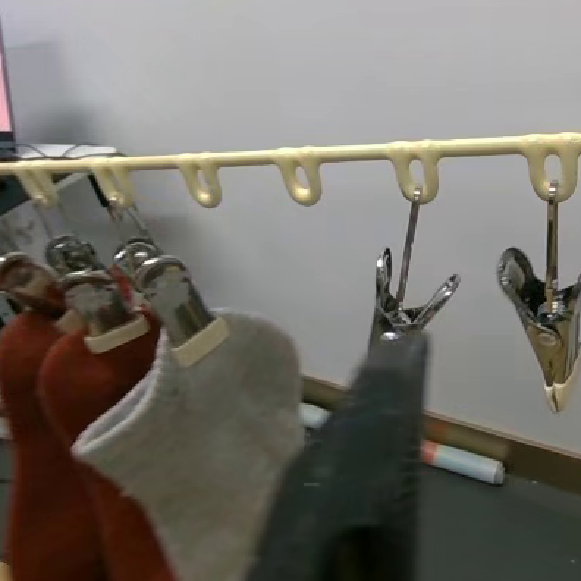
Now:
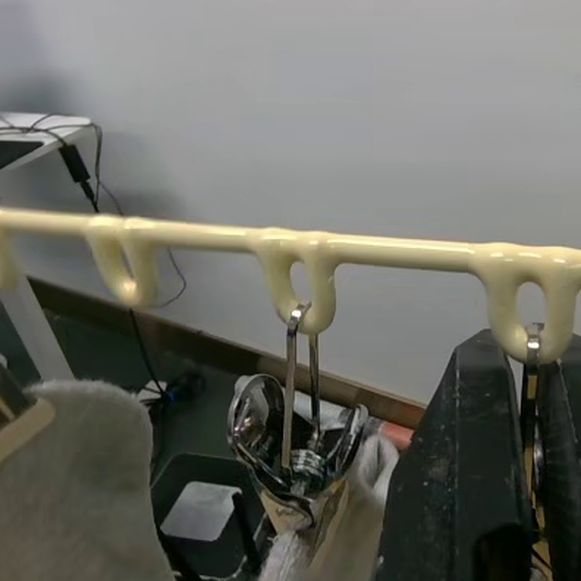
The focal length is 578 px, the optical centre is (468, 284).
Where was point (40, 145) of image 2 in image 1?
[72, 173]
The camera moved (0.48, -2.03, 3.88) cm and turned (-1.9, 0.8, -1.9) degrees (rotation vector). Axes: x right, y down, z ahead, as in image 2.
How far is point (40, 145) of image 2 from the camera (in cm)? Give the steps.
Same point in image 1: (72, 173)
Lens distortion: too large to triangulate
Estimated depth ~ 85.2 cm
